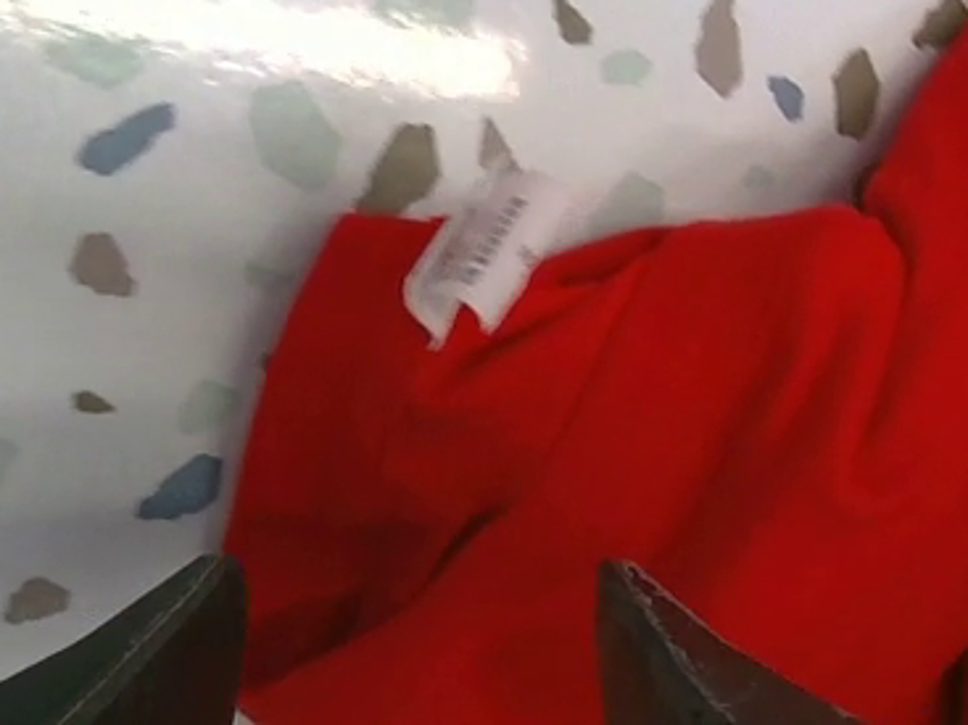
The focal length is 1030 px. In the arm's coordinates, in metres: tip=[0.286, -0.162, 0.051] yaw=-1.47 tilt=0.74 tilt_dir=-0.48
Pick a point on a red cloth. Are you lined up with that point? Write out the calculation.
Red cloth: at (950, 399)
Spot straight below the gripper: (355, 524)
Gap right in the picture ≈ 0.096 m
Gap up in the picture ≈ 0.019 m
Picture right, in the arm's axes = (cos(yaw), sin(yaw)) = (cos(-1.47), sin(-1.47)) = (0.101, -0.995)
Picture up, in the arm's axes = (-sin(yaw), cos(yaw)) = (0.995, 0.101)
Move = gap right · picture right + gap up · picture up = 0.096 · (0.101, -0.995) + 0.019 · (0.995, 0.101) = (0.029, -0.094) m
Target = tip + move = (0.286, -0.162) + (0.029, -0.094) = (0.315, -0.256) m
Distance to move = √(0.029² + (-0.094)²) = 0.098 m
Lined up (within 0.02 m)? 0.098 ≥ 0.02, so no
